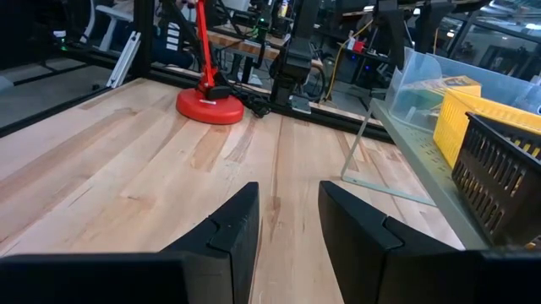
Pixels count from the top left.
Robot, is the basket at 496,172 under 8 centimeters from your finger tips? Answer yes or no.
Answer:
no
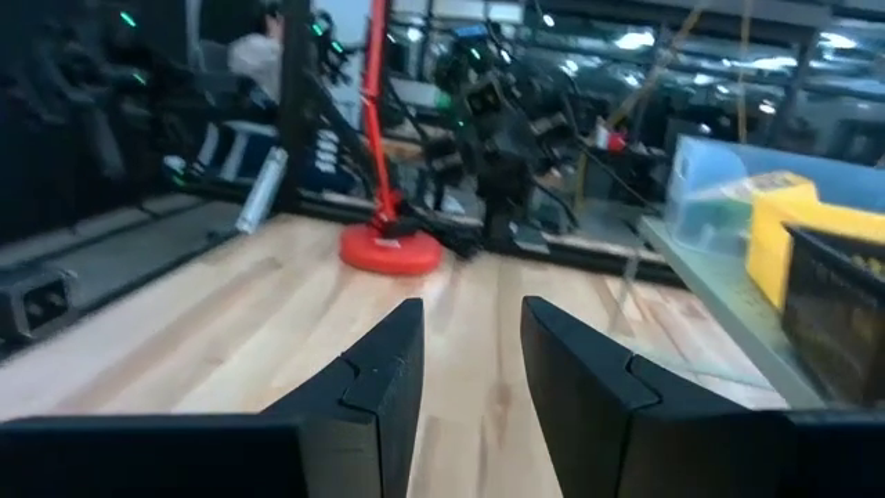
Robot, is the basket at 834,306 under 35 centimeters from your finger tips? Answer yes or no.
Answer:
yes
